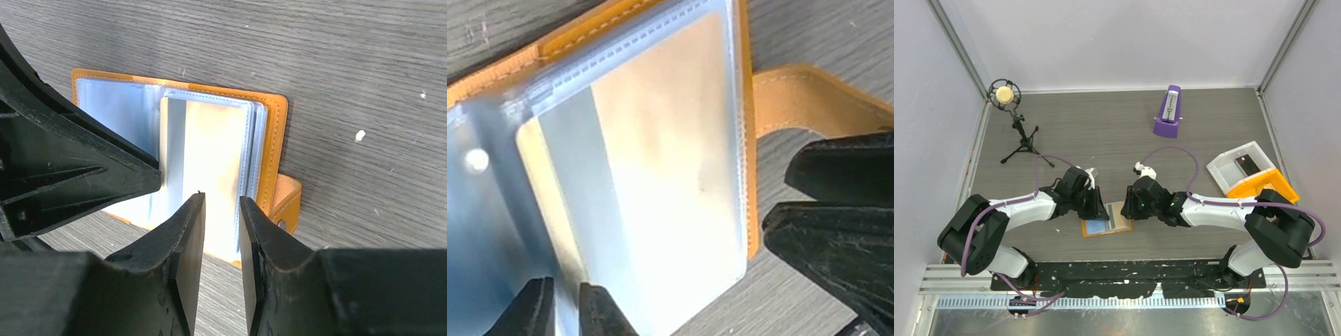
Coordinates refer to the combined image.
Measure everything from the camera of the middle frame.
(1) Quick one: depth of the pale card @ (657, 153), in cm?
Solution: 14.8 centimeters
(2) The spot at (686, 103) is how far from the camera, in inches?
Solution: 5.9 inches
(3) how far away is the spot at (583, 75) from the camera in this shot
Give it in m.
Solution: 0.127 meters
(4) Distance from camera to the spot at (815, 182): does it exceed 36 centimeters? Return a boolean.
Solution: False
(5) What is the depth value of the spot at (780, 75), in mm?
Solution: 179 millimeters
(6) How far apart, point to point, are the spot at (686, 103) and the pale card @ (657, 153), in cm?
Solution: 1.3 centimeters
